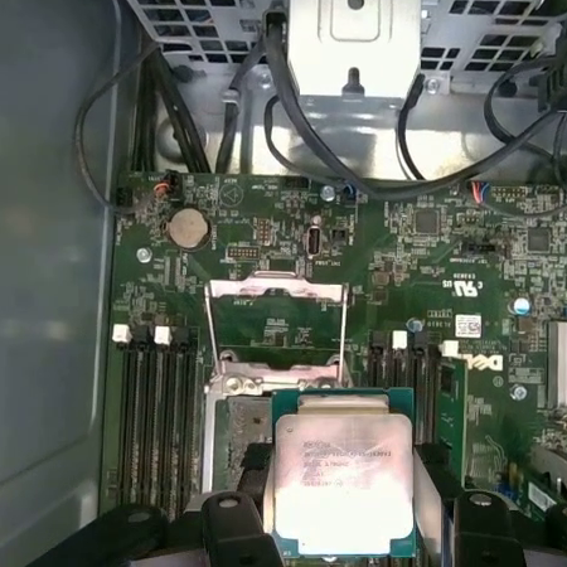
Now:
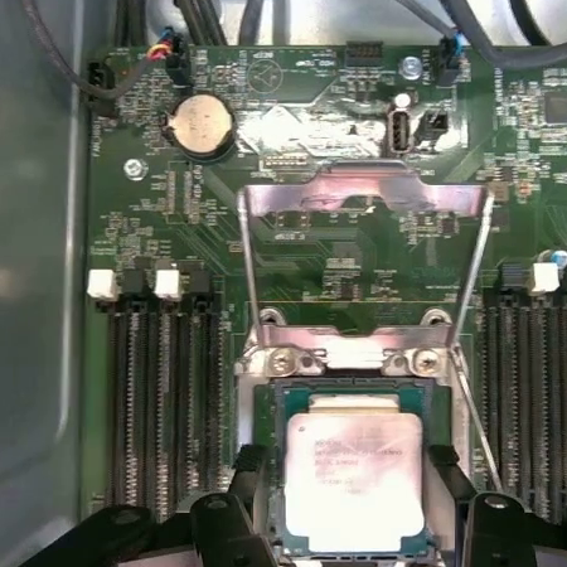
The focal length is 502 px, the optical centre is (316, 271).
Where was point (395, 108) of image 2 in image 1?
[311, 226]
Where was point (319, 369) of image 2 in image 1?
[258, 391]
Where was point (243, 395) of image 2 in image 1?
[209, 405]
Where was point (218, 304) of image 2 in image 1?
[195, 346]
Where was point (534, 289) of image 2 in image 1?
[393, 346]
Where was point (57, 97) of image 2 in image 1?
[93, 208]
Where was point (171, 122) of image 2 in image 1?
[168, 226]
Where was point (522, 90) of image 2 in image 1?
[402, 209]
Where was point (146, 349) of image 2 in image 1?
[147, 374]
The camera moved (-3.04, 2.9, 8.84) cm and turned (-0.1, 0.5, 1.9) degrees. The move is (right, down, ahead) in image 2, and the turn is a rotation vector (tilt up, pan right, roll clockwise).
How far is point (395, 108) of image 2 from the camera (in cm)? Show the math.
Match in image 1: (311, 226)
Lens distortion: small
Without the rotation = (311, 226) rotated by (0.1, -0.5, -1.9) degrees = (305, 225)
Shift in y = 225 - 108 = 117 px
Pixels from centre = 225 - 271 = -46 px
Depth = (focal length * move down - pixels from centre * move ahead) / shift = (502 * 2.9 - (-46) * 8.84) / 117 = (1455.8 - (-406.64)) / 117 = 1862.44 / 117 = 15.9 cm
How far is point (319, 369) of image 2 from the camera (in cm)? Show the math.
Match in image 1: (258, 391)
Lens distortion: small
Without the rotation = (258, 391) rotated by (0.1, -0.5, -1.9) degrees = (258, 392)
Shift in x = 258 - 319 = -61 px
Pixels from centre = 258 - 316 = -58 px
Depth = (focal length * move right - pixels from centre * move ahead) / shift = (502 * (-3.04) - (-58) * 8.84) / (-61) = (-1526.08 - (-512.72)) / (-61) = -1013.36 / (-61) = 16.6 cm
